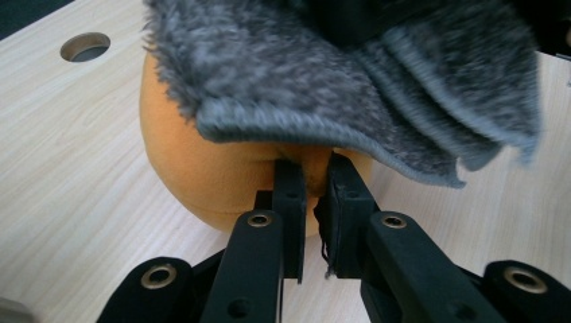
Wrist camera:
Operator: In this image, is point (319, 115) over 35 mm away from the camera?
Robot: Yes
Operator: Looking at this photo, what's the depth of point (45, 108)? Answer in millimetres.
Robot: 261 mm
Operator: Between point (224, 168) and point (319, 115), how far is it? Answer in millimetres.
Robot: 48 mm
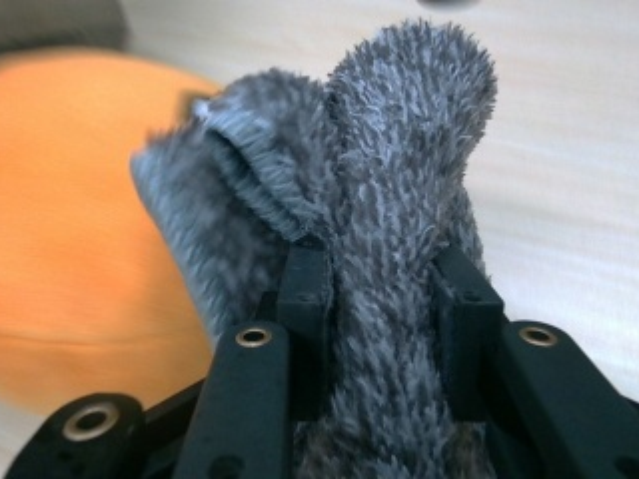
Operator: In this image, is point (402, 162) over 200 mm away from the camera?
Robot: No
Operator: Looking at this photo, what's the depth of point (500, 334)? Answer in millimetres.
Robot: 72 mm
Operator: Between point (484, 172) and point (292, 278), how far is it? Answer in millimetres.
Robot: 164 mm
